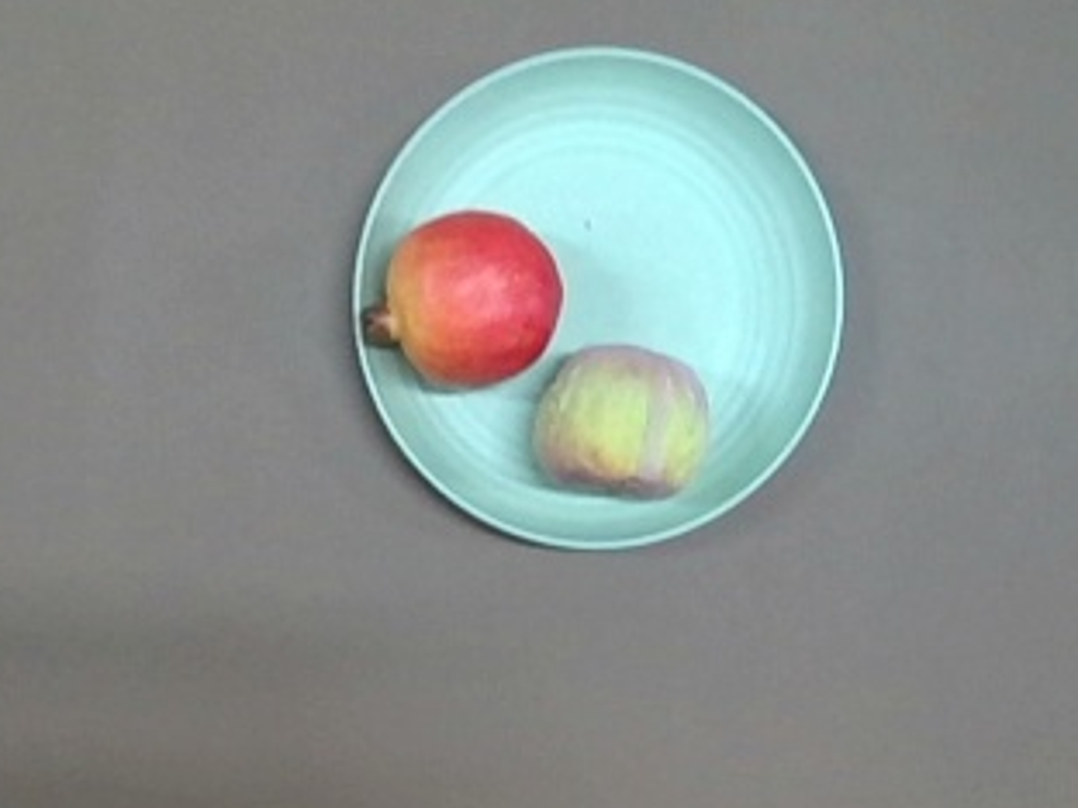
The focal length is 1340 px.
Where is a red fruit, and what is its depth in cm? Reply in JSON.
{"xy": [471, 281], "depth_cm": 56.2}
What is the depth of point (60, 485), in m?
0.63
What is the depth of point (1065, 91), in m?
0.63
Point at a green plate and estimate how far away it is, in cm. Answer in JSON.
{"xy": [678, 212], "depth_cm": 62.3}
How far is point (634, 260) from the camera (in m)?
0.62
